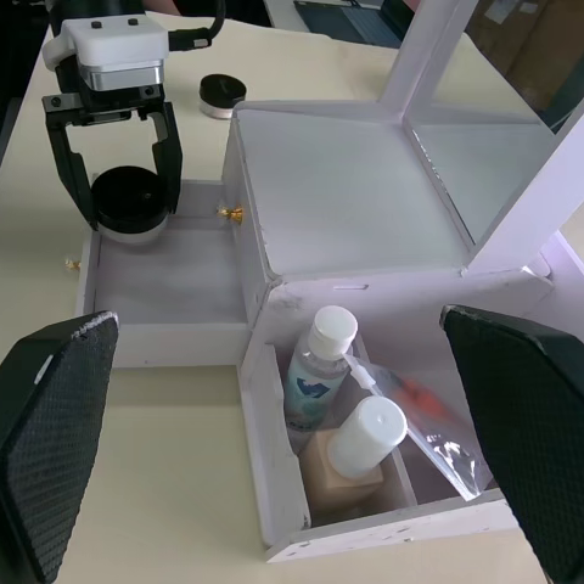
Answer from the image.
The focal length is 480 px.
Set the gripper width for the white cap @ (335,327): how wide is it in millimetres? I'd say 21 mm.
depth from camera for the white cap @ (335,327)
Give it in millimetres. Estimated at 242 mm.
